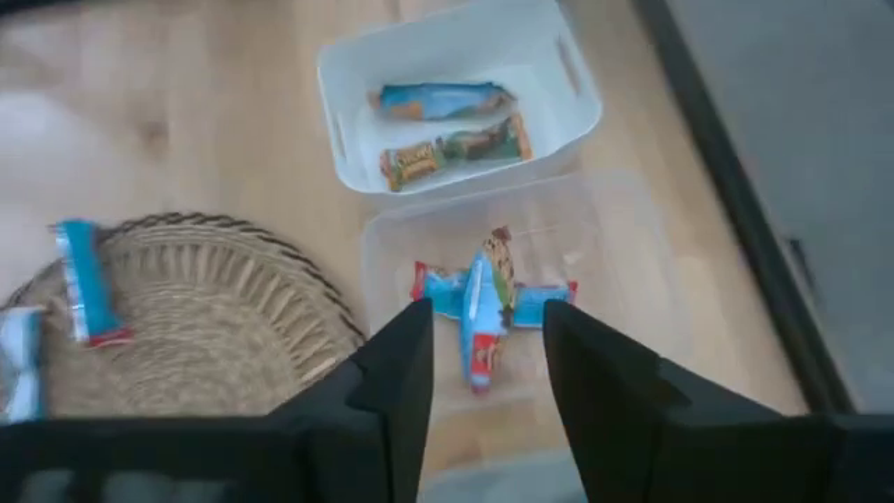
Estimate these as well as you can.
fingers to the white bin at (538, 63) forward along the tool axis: 31.9 centimeters
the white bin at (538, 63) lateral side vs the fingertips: right
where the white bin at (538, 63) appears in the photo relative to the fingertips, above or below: above
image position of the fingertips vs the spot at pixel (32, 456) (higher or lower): higher
